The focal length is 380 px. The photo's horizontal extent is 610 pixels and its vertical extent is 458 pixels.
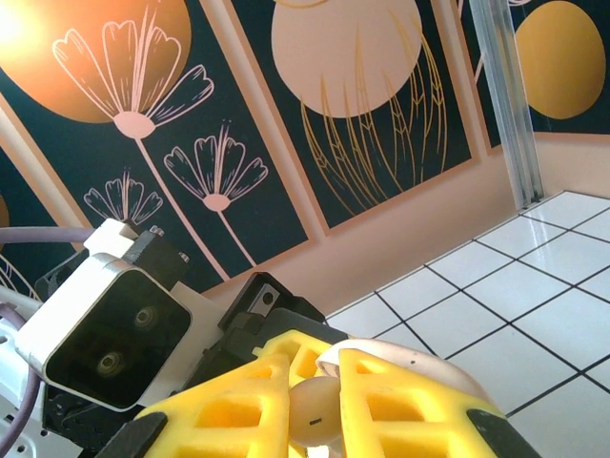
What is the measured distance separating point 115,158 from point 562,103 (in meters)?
0.72

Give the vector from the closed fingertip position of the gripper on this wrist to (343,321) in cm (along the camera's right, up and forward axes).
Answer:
(6.2, -11.0, 52.5)

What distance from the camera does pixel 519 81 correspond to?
0.66 metres

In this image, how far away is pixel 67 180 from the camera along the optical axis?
570 mm

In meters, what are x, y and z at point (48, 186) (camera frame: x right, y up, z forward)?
(-0.390, 0.070, 0.566)

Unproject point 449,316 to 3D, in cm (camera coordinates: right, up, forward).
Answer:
(20.4, -11.7, 52.8)

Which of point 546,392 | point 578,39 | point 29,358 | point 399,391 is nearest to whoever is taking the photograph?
point 399,391

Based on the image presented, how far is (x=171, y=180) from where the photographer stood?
1.984 ft

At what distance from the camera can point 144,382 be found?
136mm

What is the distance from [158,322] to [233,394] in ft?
0.25

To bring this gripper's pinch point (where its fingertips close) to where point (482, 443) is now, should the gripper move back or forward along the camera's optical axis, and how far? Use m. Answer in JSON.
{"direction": "back", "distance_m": 0.039}

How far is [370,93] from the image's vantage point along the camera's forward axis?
2.106ft

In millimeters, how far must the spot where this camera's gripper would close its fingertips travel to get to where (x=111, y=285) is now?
71

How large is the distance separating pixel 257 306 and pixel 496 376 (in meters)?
0.35

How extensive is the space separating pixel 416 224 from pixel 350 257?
14.5cm

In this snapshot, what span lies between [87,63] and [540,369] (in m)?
0.70

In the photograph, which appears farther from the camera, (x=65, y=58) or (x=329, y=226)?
(x=329, y=226)

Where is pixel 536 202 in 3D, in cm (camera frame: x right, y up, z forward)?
(46.5, 6.1, 75.0)

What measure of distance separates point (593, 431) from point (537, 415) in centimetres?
4.3

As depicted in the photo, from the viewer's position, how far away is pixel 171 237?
63.0cm

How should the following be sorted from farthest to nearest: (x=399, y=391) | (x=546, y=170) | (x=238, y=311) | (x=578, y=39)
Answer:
1. (x=546, y=170)
2. (x=578, y=39)
3. (x=238, y=311)
4. (x=399, y=391)

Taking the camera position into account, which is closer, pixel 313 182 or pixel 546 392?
pixel 546 392

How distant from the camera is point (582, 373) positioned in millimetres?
378

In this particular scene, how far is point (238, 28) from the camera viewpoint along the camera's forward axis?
56.6cm

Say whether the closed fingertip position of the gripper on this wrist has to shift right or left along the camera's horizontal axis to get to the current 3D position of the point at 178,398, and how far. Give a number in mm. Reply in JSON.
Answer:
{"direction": "left", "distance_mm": 25}

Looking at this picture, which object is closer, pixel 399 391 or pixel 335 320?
pixel 399 391

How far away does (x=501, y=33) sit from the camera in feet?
2.08
